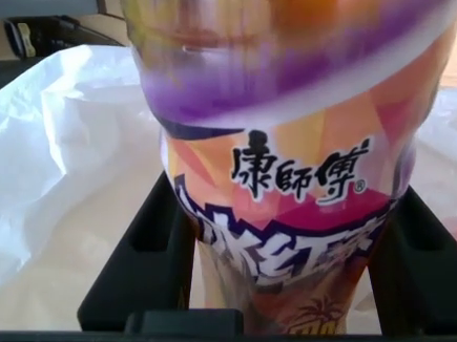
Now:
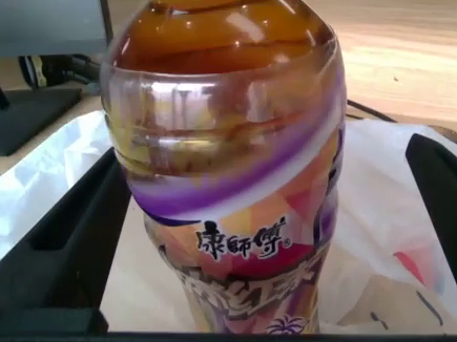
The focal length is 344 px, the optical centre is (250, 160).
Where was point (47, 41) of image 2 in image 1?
[29, 0]
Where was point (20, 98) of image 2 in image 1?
[6, 67]
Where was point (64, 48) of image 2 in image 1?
[50, 9]
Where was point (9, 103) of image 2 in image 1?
out of view
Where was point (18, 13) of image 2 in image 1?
out of view
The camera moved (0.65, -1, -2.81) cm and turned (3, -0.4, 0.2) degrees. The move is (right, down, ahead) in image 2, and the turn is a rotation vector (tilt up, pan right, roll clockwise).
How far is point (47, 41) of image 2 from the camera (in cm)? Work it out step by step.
Same point in image 1: (29, 0)
Lens distortion: small
With the camera's turn undone = (29, 0) rotated by (-3, 0.4, -0.2) degrees = (37, 23)
Shift in y = 23 - 41 = -18 px
Pixels from centre = 23 - 160 = -137 px
Depth = (focal length · move down - pixels from centre · move ahead) / shift = (344 · (-1) - (-137) · (-2.81)) / (-18) = (-344 - 384.97) / (-18) = -728.97 / (-18) = 40.5 cm
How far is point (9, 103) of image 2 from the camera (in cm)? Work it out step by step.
Same point in image 1: out of view, so can't triangulate
Depth by eye ≈ 53.3 cm
